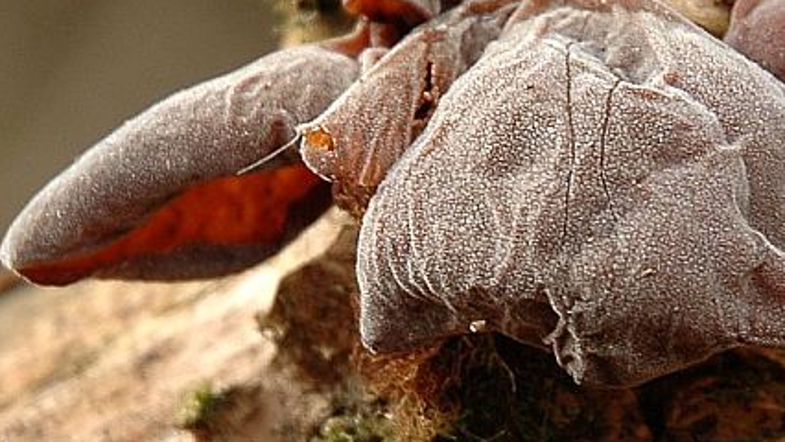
In this picture, how far from the camera is the ear-shaped mushroom @ column 618, row 197? Give it in centimeters.
17.1 cm

In this picture, how far from the camera is the fungus cap @ column 188, row 181? Give it in centimeters.
19.0 cm

In this picture, how far from the camera is the surface at column 658, row 269? Give it in centimeters.
16.9 cm

In this picture, how far from the camera is the surface at column 319, row 69? Give it in centimeters.
19.6 cm

